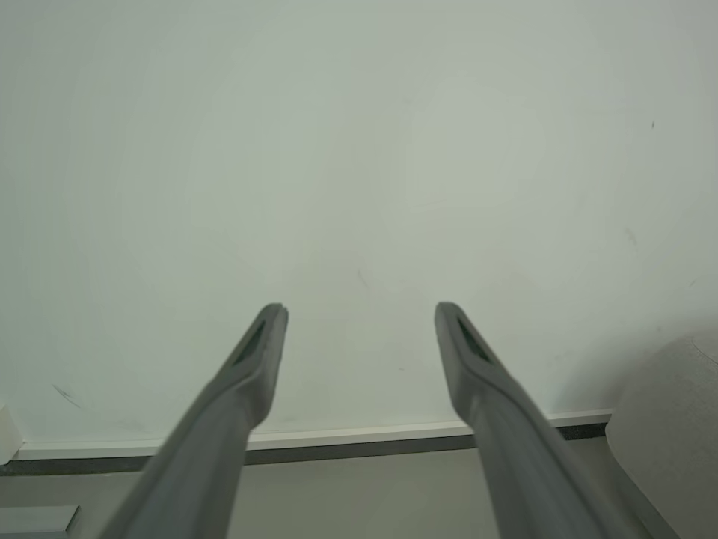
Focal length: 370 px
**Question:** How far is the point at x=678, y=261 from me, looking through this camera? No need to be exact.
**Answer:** 60 cm.

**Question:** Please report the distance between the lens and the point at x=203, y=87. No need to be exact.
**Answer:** 42 cm.

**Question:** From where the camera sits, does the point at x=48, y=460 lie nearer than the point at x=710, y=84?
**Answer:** No.

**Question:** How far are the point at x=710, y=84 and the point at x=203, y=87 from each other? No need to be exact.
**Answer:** 67 cm.

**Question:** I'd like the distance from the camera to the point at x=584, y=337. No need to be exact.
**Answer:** 64 cm.

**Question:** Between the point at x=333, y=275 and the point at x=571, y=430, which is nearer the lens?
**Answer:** The point at x=333, y=275.

